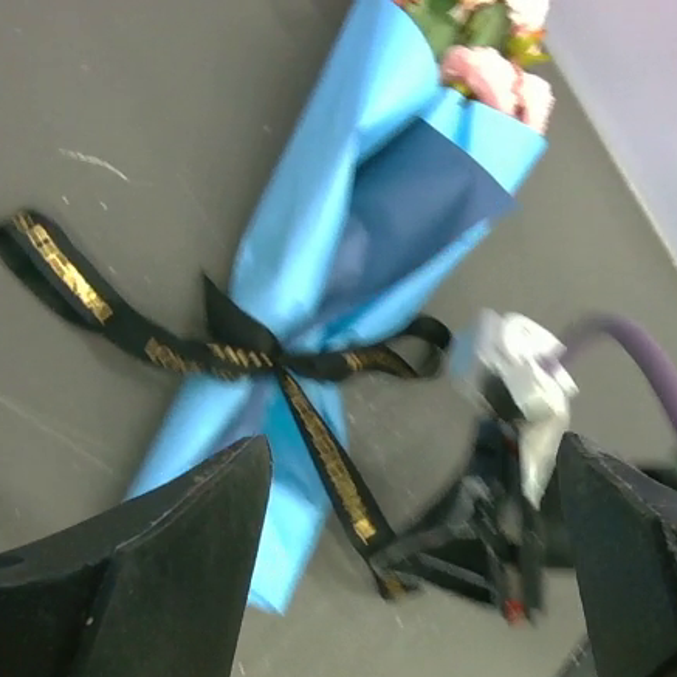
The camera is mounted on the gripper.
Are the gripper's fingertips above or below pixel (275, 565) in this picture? The gripper's fingertips appear above pixel (275, 565) in the picture.
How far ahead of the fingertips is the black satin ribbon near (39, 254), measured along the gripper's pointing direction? 19.8 cm in the pointing direction.
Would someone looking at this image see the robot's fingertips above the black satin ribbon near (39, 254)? No.
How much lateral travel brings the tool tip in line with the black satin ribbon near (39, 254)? Something like 22.1 cm left.
